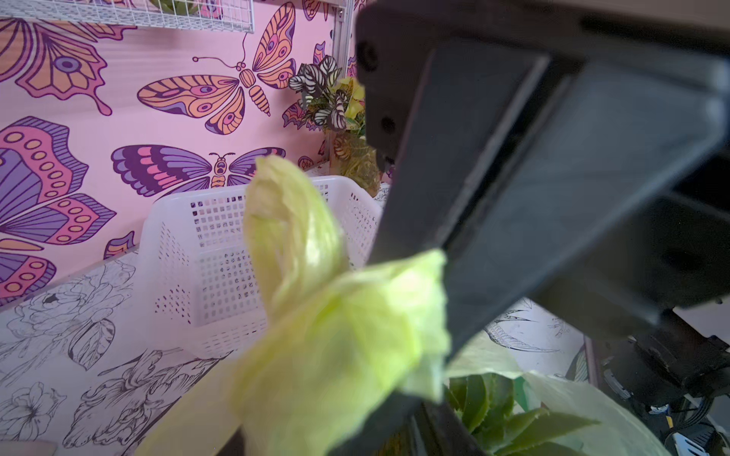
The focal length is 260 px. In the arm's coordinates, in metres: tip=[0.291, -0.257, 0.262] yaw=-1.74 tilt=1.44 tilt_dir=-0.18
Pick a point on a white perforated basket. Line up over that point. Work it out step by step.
White perforated basket: pixel (196, 287)
Spot straight below the gripper: below the image
Offset right in the image ≈ -0.224 m
Offset up in the image ≈ 0.232 m
Image right, in the arm's axes = (cos(yaw), sin(yaw)) = (cos(-1.74), sin(-1.74)) = (-0.168, -0.986)
Image up, in the arm's axes = (-sin(yaw), cos(yaw)) = (0.986, -0.168)
Move = offset right × image right + offset up × image up = -0.224 × (-0.168, -0.986) + 0.232 × (0.986, -0.168) = (0.266, 0.182) m
New position = tip + move = (0.291, -0.257) + (0.266, 0.182) = (0.557, -0.075) m
Distance to move = √(0.266² + 0.182²) = 0.322 m
Lined up already (within 0.02 m)? 0.322 ≥ 0.02, so no
